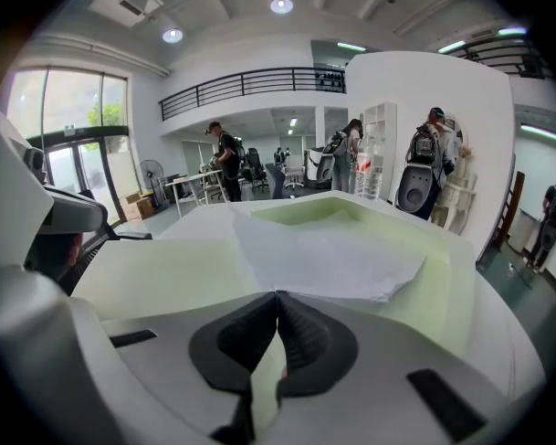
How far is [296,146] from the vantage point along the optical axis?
5332mm

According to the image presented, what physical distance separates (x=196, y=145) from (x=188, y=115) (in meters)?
1.621

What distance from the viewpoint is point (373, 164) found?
305 mm

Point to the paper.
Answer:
(330, 258)

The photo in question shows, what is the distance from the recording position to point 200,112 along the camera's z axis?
3.525 metres

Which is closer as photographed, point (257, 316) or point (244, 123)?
point (257, 316)

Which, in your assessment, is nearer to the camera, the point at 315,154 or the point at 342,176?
the point at 342,176

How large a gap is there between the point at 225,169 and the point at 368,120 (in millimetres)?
3275

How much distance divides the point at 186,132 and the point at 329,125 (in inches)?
217.91

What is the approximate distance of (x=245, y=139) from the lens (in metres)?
5.203

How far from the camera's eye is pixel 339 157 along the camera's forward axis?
2.028 metres

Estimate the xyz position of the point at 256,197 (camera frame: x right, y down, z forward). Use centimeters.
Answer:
(-58.0, -65.5, 360.7)

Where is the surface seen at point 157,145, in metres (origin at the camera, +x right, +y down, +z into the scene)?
(-4.276, -2.746, 3.616)

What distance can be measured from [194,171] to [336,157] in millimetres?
5756

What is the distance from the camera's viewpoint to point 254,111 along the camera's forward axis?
12.189 ft

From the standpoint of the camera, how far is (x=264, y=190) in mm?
4205

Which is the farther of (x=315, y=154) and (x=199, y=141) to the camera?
(x=199, y=141)

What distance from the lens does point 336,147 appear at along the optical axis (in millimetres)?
1929
